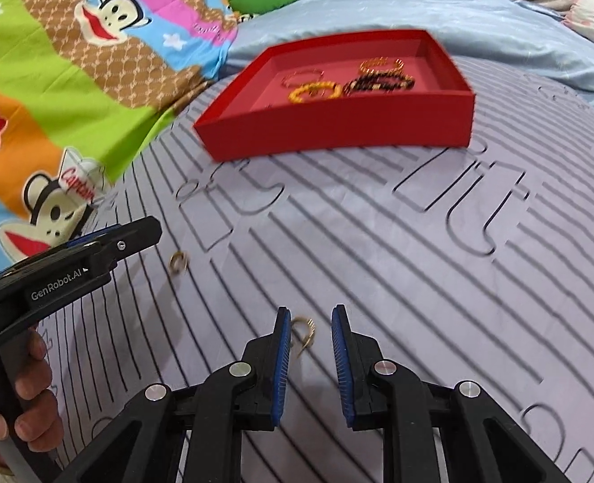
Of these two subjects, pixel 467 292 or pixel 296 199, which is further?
pixel 296 199

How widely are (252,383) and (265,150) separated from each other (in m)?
0.209

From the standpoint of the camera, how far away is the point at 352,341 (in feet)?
0.300

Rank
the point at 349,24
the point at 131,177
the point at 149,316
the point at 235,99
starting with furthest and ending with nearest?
the point at 349,24 → the point at 131,177 → the point at 235,99 → the point at 149,316

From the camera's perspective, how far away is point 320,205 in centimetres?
19.4

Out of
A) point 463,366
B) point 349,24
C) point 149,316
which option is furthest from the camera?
point 349,24

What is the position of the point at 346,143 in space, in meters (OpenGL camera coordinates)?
(0.040, 0.081, -0.216)

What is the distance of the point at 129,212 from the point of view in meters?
0.272

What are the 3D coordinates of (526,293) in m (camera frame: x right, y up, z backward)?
(0.128, -0.028, -0.114)

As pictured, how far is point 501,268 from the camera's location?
0.128 metres

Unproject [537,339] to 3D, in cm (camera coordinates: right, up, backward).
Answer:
(12.6, -5.1, -9.8)

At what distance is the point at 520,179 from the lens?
15.5 centimetres

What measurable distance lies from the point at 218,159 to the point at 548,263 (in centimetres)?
28.8

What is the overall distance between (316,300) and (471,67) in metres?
0.375

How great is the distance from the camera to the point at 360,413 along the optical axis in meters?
0.062

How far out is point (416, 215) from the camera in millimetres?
166

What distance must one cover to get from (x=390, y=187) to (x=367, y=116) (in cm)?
5.8

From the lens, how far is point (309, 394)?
12.5 centimetres

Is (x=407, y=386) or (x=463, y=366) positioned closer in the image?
(x=407, y=386)

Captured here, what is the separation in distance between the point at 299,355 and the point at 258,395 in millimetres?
72

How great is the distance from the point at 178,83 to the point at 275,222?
1.376 feet

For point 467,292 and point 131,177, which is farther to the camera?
point 131,177

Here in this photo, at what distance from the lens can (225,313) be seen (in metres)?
0.167
